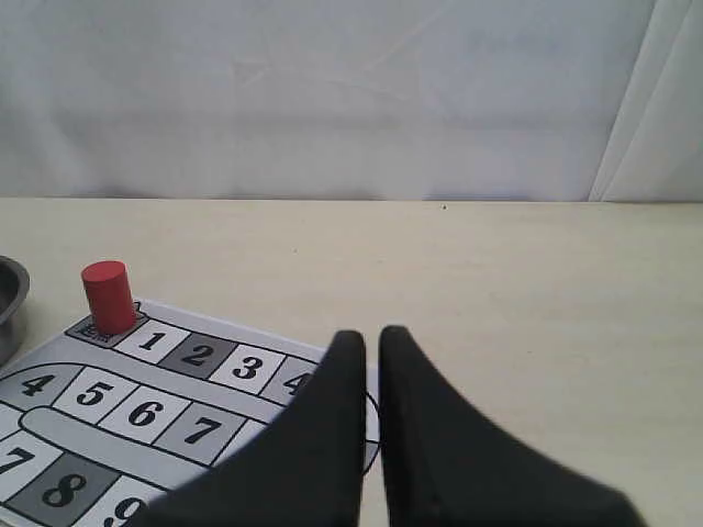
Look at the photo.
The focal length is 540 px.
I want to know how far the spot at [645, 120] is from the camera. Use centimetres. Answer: 67.6 cm
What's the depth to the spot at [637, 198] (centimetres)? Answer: 72.6 cm
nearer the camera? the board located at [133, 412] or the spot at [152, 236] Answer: The board located at [133, 412]
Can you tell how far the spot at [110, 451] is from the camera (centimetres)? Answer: 35.7 cm
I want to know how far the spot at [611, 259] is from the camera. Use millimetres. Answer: 590 mm
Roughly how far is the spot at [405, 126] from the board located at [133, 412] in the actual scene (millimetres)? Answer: 453 mm
